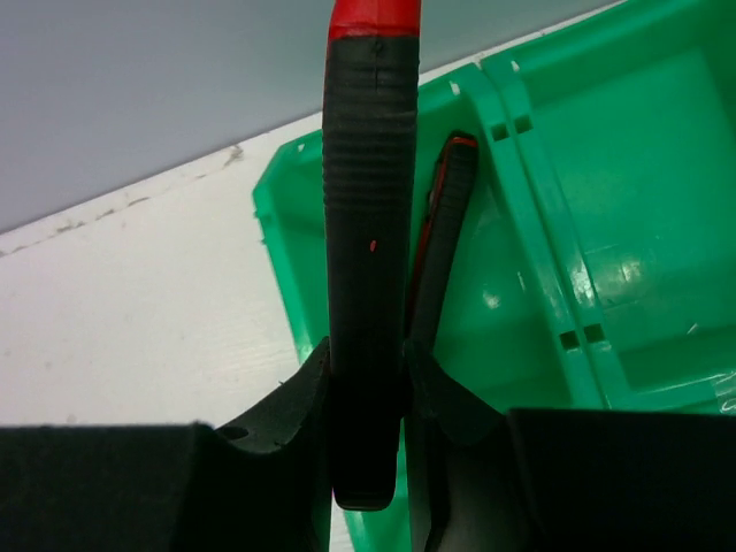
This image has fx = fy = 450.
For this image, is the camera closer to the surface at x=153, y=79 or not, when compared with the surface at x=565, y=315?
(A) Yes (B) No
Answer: (B)
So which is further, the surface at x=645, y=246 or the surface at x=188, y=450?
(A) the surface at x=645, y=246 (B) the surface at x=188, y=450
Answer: (A)
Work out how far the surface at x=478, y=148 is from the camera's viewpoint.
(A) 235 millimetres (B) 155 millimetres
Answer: (A)
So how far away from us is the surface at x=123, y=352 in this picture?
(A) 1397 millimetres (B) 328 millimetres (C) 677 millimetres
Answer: (B)
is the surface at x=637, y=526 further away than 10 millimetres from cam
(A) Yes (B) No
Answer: (A)
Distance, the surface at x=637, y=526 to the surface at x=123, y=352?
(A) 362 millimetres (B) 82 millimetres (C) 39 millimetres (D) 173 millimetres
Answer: (A)
